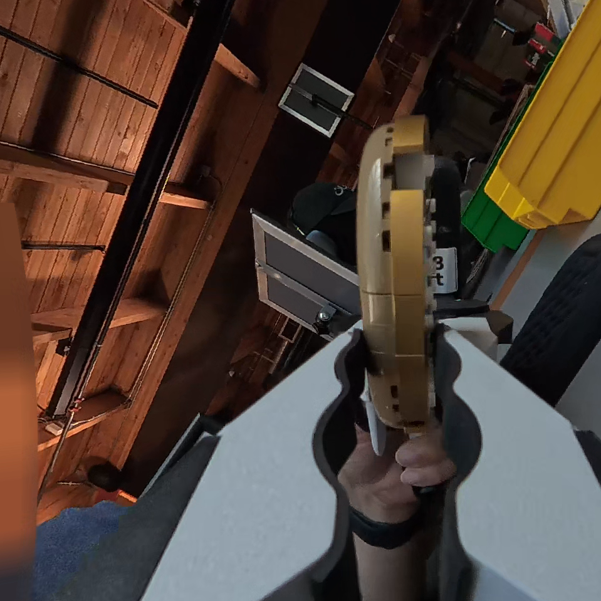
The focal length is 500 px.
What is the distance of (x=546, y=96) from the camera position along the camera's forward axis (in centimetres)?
42.8

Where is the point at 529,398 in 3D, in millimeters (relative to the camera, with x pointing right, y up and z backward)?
(47, -20, -94)

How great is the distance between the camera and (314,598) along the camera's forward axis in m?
0.066

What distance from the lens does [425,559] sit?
35.5 centimetres

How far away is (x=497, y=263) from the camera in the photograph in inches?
36.31

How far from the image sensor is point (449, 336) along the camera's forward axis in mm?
121

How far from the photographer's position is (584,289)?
0.922 ft

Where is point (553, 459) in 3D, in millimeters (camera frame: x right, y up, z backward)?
(44, -28, -78)

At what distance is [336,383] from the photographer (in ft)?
0.354

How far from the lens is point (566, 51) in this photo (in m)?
0.420

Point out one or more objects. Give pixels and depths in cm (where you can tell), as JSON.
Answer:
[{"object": "green bin", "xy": [491, 223]}, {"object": "gold assembly", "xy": [390, 256], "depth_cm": 12.9}, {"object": "yellow bin", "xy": [582, 112], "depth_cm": 42.2}]
